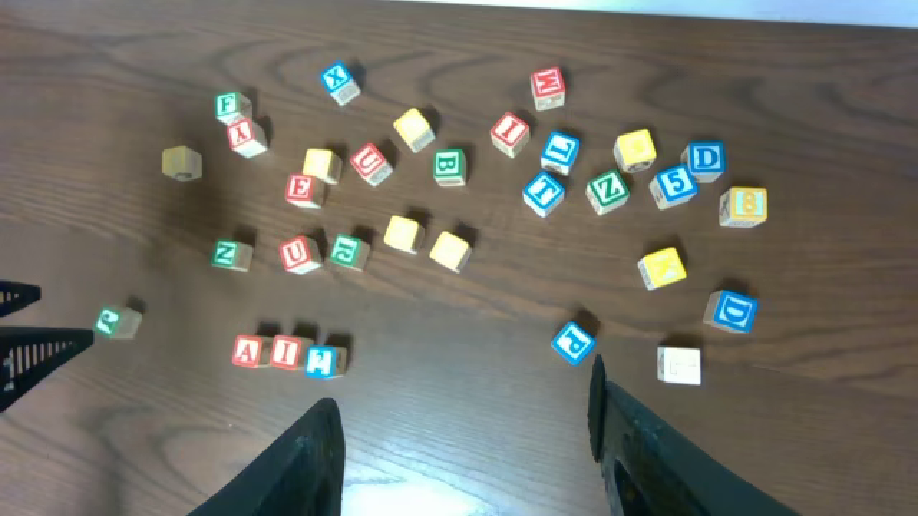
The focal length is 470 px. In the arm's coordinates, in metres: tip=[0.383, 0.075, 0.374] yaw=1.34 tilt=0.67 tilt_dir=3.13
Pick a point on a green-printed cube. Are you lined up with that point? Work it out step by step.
Green-printed cube: at (607, 188)
Going straight down, the gripper lands at: (522, 374)
Error right in the picture: about 0.088 m
Error up in the picture: about 0.175 m
Picture right, in the arm's axes = (cos(yaw), sin(yaw)) = (cos(1.34), sin(1.34)) = (0.229, 0.973)
Picture up, in the arm's axes = (-sin(yaw), cos(yaw)) = (-0.973, 0.229)
Move = error right * picture right + error up * picture up = 0.088 * (0.229, 0.973) + 0.175 * (-0.973, 0.229) = (-0.150, 0.126) m
Target = tip + move = (0.383, 0.075) + (-0.150, 0.126) = (0.233, 0.201) m
Distance to move = sqrt((-0.150)^2 + 0.126^2) = 0.196 m
Lined up (within 0.02 m)? 0.196 >= 0.02, so no
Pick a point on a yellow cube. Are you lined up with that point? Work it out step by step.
Yellow cube: at (661, 267)
Going straight down, the gripper lands at: (522, 374)
Error right in the picture: about 0.131 m
Error up in the picture: about 0.097 m
Picture right, in the arm's axes = (cos(yaw), sin(yaw)) = (cos(1.34), sin(1.34)) = (0.229, 0.973)
Picture up, in the arm's axes = (-sin(yaw), cos(yaw)) = (-0.973, 0.229)
Move = error right * picture right + error up * picture up = 0.131 * (0.229, 0.973) + 0.097 * (-0.973, 0.229) = (-0.064, 0.150) m
Target = tip + move = (0.383, 0.075) + (-0.064, 0.150) = (0.319, 0.225) m
Distance to move = sqrt((-0.064)^2 + 0.150^2) = 0.163 m
Lined up (within 0.02 m)? 0.163 >= 0.02, so no
